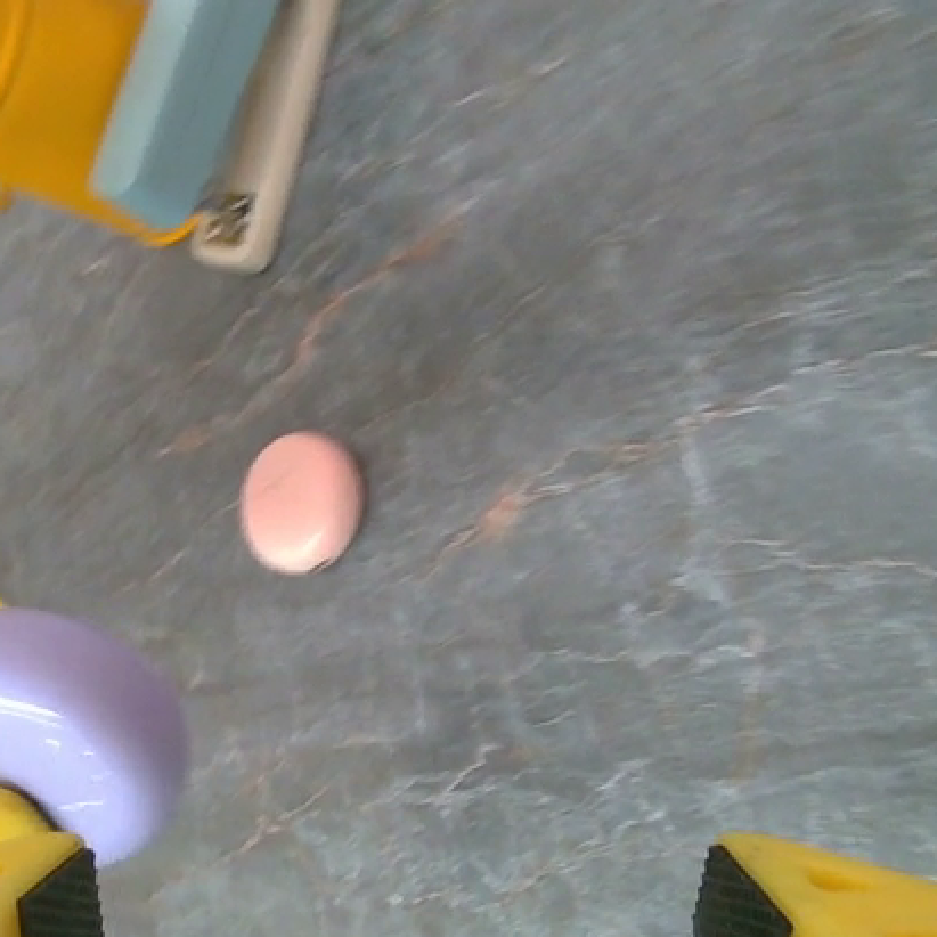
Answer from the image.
If the photo were flipped upside down, which of the pink disc near column 302, row 507 or the lilac disc near column 28, row 701 would end up nearer the top edge?
(A) the lilac disc
(B) the pink disc
-> A
If the lilac disc near column 28, row 701 were nudged slightly rightward in the image, would it get farther sideways from the pink disc near column 302, row 507?
(A) yes
(B) no
-> B
Would telling the robot to swing its gripper rightward in the camera frame send it toward it or away from it, with respect to the lilac disc near column 28, row 701?
(A) toward it
(B) away from it
-> B
To set a cup down as far from the pink disc near column 302, row 507 as possible, which side of the image should it go on, right or left?
(A) left
(B) right
-> B
